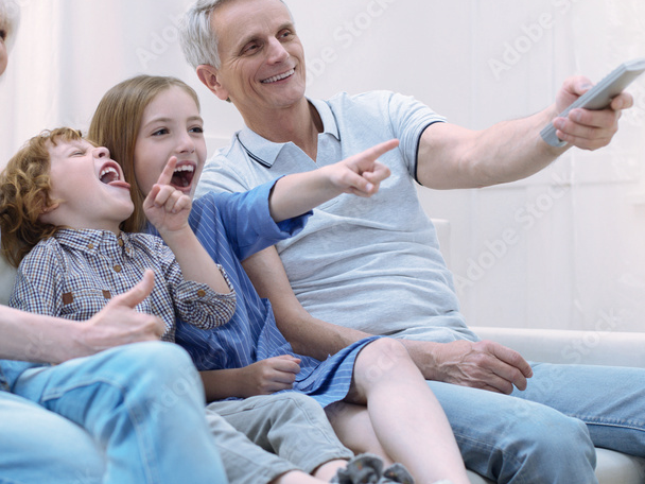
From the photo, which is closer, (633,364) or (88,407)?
(88,407)

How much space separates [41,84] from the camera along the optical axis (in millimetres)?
2198

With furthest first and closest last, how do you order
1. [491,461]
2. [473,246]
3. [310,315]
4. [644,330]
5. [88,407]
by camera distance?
[473,246] > [644,330] > [310,315] > [491,461] > [88,407]

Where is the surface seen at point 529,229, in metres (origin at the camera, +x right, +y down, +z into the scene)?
(0.67, -0.04, 2.99)

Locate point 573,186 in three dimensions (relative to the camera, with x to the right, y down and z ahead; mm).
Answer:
(765, -171, 2837)

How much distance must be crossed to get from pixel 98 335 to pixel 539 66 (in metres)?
2.26

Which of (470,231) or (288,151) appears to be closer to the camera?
(288,151)

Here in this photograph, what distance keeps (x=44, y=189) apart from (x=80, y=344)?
1.64 feet

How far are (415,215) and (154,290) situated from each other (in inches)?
23.4

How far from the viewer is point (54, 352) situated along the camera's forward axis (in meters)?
1.06

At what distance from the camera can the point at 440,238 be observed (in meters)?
2.09

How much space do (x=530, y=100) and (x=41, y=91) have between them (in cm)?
159

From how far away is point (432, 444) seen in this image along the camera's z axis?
1198 millimetres

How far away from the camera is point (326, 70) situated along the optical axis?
2.99 meters

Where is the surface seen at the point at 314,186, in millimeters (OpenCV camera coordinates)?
(-13, -91, 1478)

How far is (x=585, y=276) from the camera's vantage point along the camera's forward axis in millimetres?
2812

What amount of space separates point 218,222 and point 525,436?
2.12 ft

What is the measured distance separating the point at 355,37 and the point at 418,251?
57.9 inches

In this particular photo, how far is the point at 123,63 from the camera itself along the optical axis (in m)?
2.30

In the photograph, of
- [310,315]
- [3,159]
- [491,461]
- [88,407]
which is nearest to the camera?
[88,407]

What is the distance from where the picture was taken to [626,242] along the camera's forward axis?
8.98 feet

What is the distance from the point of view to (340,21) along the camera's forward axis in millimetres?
2975

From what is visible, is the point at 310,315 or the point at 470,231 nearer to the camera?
the point at 310,315
